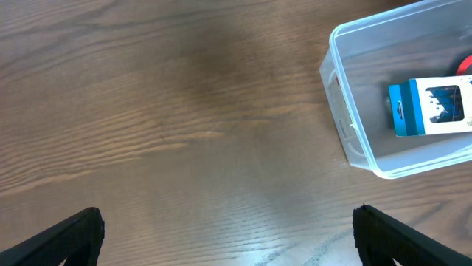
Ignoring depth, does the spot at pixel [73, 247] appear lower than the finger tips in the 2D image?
Yes.
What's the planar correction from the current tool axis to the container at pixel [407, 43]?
26.7 centimetres to the right, 3.4 centimetres up.
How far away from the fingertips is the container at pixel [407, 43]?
~42.2 centimetres.
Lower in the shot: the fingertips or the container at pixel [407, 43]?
The fingertips.
